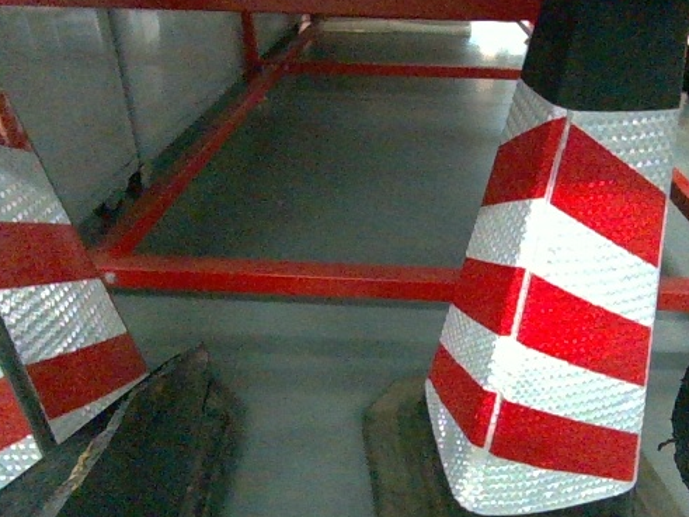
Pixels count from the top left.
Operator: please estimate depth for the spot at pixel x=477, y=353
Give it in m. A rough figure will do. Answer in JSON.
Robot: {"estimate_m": 0.56}
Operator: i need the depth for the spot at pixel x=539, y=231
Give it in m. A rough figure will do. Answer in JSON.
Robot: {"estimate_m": 0.45}
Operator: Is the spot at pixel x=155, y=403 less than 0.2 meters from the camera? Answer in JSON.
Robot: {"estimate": true}
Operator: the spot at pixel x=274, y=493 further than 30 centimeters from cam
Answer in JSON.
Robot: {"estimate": true}
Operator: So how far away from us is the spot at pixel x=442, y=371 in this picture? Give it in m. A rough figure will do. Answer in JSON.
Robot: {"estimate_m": 0.66}
